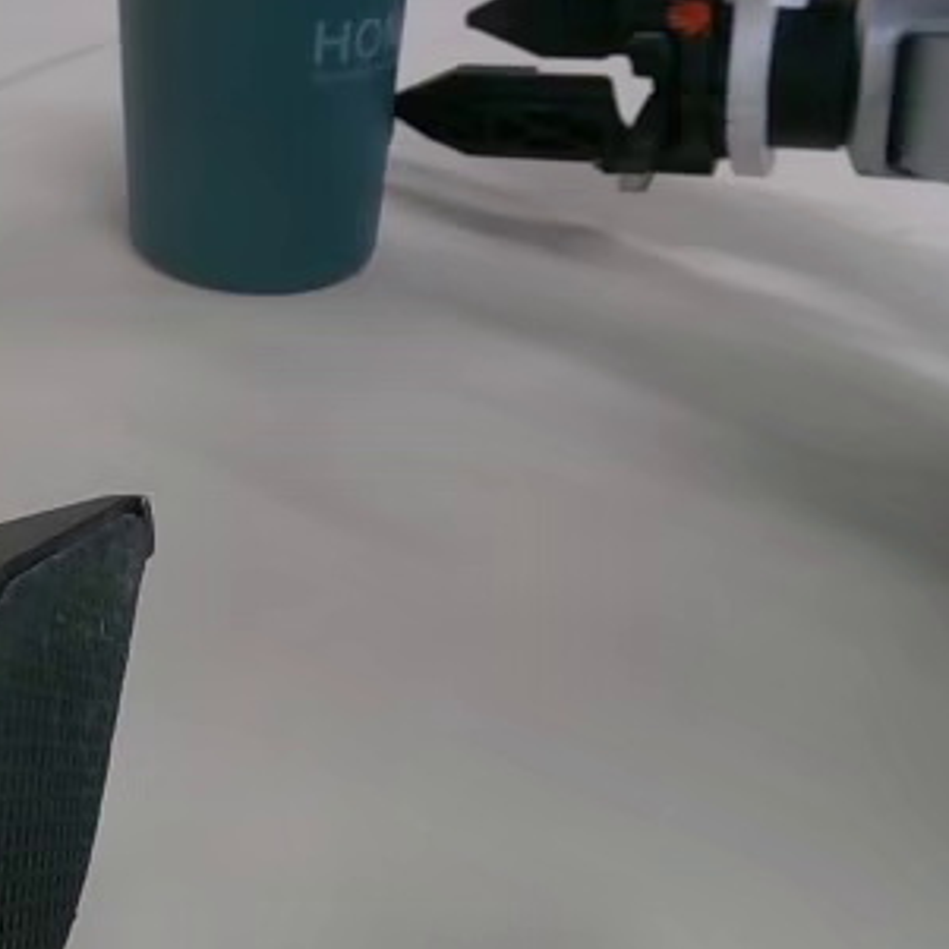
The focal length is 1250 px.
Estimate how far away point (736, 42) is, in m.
0.366
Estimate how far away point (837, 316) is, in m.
0.406
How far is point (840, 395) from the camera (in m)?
0.362
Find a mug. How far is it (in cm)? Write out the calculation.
Pixel: (256, 86)
Opposite edges: (124, 89), (395, 89)
Apparent size = 395 − 124 = 271 px
Actual size ≈ 7.3 cm
Depth = focal length × actual size / apparent size = 1250 × 7.3 / 271 = 33.7 cm
